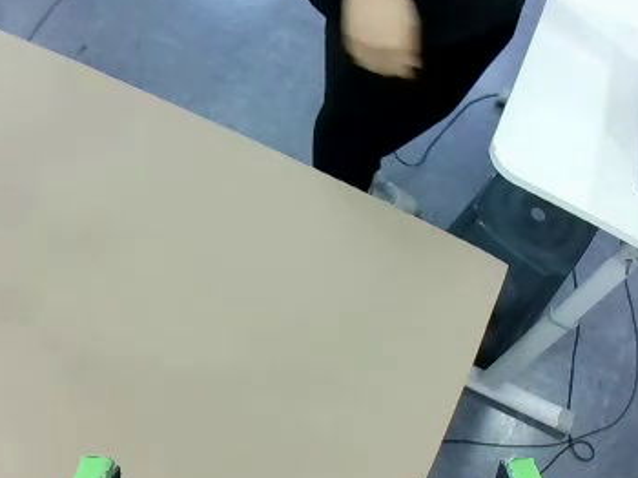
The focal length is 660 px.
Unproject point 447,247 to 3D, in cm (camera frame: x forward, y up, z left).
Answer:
(77.5, -0.9, -15.3)

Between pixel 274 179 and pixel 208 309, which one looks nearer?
pixel 208 309

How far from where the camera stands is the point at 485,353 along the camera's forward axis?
63.95 inches

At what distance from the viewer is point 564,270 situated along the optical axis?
53.33 inches

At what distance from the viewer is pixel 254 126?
1.963 meters

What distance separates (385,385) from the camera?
678mm

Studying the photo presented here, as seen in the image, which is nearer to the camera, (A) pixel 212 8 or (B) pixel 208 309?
(B) pixel 208 309

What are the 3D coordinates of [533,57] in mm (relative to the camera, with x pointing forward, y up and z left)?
(976, 289, -336)

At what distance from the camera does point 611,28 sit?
1.060 meters

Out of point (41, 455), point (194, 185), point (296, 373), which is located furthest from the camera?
point (194, 185)

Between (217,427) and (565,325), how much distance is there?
0.823 meters

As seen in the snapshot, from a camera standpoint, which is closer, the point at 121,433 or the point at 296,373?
the point at 121,433

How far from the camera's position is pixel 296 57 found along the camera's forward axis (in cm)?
213.7

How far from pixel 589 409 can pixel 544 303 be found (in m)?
0.430

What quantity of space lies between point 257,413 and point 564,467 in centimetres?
122.5

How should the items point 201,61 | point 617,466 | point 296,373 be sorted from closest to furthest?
point 296,373
point 617,466
point 201,61

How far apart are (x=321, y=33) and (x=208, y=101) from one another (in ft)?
1.651

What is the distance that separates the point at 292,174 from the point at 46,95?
13.75 inches

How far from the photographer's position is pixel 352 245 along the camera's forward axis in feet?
2.489

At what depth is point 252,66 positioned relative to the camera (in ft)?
6.867

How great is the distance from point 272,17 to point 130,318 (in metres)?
1.776

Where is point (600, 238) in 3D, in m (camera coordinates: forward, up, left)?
(1.935, 0.012, -0.881)

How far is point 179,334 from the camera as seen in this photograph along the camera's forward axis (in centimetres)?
67.5
